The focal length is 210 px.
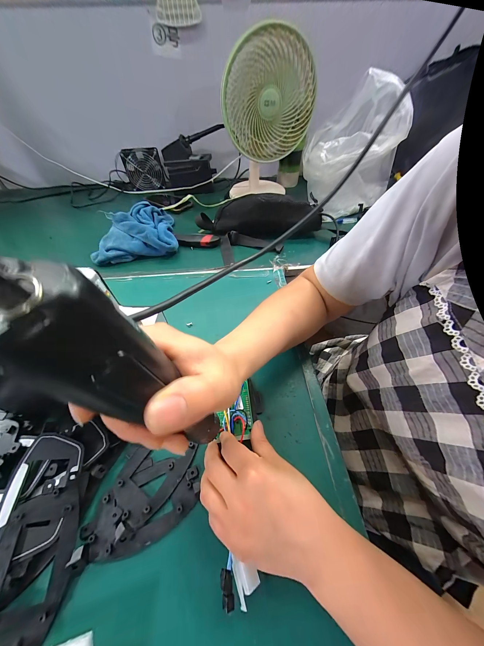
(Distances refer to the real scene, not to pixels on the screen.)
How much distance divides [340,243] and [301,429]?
9.57 inches

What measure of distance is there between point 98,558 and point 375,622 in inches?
9.20

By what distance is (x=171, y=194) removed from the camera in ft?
2.500

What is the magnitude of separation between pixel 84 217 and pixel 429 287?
0.906 metres

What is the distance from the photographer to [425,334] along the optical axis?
21.7 centimetres

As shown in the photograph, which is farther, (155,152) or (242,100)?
(155,152)

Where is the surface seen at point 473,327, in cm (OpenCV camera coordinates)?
(19.8, 0.4, 17.9)

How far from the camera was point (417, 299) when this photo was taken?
23.4cm

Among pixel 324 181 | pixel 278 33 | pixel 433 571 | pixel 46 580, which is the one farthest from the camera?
pixel 324 181

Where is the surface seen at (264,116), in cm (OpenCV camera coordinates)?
(5.5, -51.9, 52.8)

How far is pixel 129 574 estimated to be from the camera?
0.628 feet

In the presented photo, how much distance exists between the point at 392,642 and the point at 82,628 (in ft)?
0.788

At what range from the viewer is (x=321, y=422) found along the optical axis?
0.881ft

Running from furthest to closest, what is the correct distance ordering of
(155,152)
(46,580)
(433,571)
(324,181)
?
(155,152) → (324,181) → (433,571) → (46,580)

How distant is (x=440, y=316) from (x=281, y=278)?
28.8cm

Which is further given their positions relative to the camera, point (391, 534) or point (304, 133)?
point (304, 133)

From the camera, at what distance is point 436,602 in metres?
0.157

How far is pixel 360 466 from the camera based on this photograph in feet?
1.080

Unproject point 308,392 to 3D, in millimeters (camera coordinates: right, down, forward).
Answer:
(93, 98, 294)

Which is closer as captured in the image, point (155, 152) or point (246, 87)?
point (246, 87)

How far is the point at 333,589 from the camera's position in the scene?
15.6 centimetres

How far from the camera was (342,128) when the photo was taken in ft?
1.947

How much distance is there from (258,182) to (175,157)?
29.8cm
